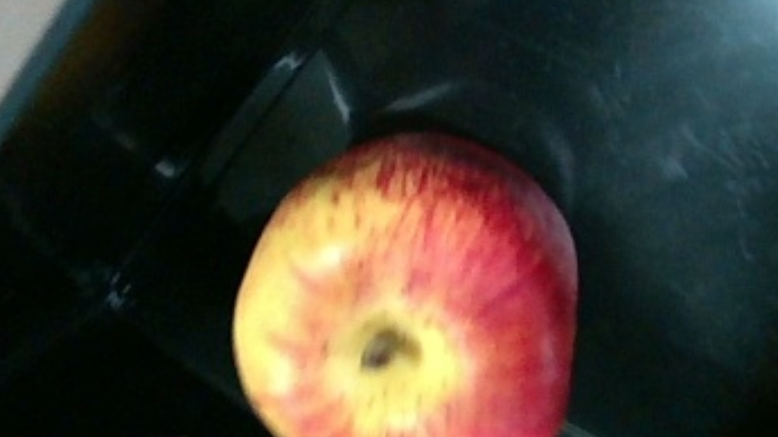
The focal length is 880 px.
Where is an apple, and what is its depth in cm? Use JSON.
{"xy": [409, 287], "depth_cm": 15.5}
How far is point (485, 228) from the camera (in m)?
0.159
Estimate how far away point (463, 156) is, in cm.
18.5
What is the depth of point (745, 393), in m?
0.228
